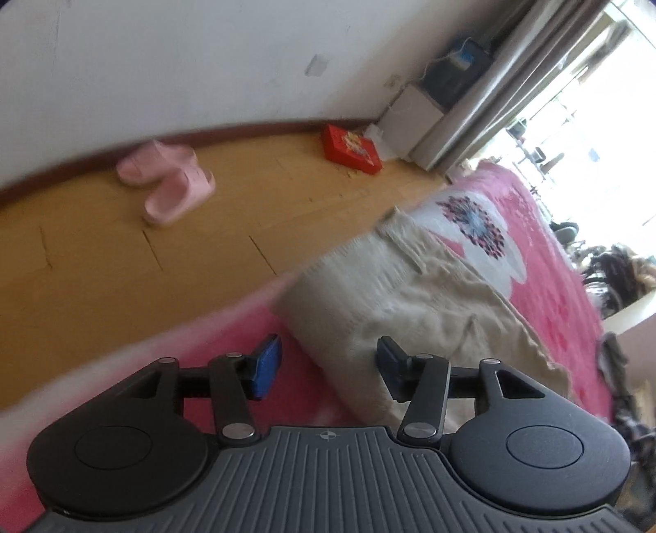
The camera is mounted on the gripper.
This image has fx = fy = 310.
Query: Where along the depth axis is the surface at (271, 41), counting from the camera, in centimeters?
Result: about 69.8 centimetres
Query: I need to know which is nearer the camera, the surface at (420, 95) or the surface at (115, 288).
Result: the surface at (115, 288)
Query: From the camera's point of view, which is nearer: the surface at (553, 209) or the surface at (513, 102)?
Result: the surface at (513, 102)
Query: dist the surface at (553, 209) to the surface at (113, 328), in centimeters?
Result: about 292.7 centimetres
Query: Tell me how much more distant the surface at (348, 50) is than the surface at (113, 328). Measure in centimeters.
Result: about 39.7 centimetres
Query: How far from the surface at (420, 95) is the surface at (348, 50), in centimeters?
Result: about 56.4 centimetres
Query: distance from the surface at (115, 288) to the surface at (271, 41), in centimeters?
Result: about 77.8 centimetres
